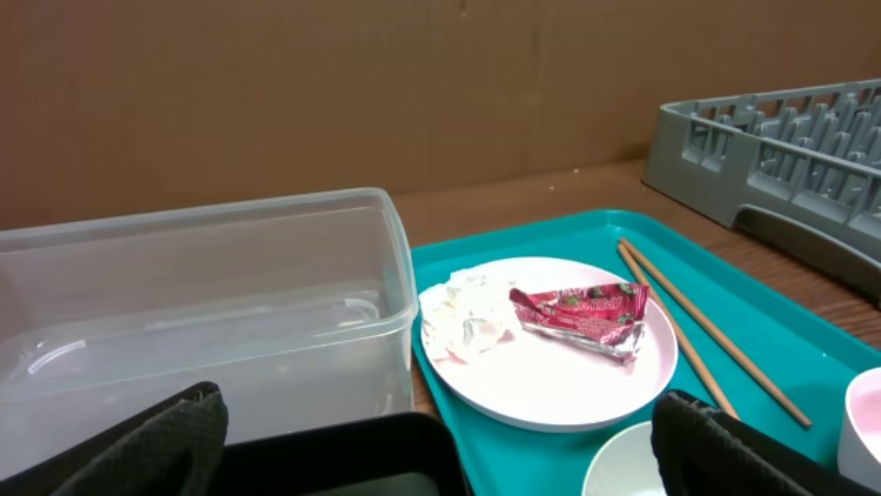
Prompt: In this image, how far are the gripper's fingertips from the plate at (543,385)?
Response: 9.1 in.

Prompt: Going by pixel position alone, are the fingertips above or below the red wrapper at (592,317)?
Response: Below.

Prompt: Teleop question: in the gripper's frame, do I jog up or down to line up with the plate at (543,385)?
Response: Down.

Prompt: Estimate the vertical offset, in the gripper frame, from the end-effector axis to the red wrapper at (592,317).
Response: Down by 4.6 in.

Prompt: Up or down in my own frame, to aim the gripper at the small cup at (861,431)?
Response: Down.

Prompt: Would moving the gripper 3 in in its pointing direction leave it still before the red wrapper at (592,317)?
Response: Yep.

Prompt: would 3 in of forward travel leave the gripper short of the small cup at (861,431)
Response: Yep.

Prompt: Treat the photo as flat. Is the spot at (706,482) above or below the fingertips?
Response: Below.

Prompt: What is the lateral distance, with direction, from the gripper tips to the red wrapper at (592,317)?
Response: Right by 4.3 in.

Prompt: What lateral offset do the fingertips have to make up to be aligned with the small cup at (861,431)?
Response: Right by 8.4 in.

